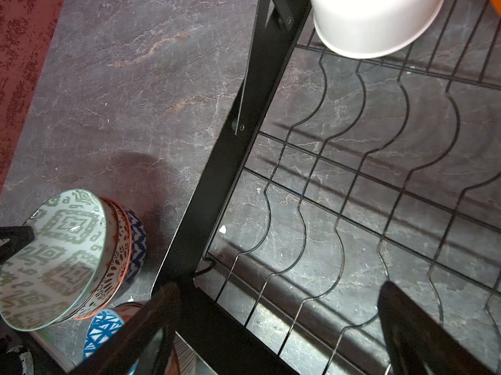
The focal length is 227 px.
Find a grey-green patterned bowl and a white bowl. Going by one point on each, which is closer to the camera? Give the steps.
Grey-green patterned bowl: at (58, 255), depth ~ 25.0 cm
White bowl: at (373, 14), depth ~ 15.7 cm
Compare the depths: 15.7 < 25.0
Closer: white bowl
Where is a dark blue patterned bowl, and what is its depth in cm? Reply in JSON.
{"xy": [138, 245], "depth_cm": 25.1}
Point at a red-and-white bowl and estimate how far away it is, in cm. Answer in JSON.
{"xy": [116, 262], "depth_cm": 22.4}
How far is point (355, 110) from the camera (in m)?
0.22
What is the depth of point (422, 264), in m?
0.18
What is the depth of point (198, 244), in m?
0.21
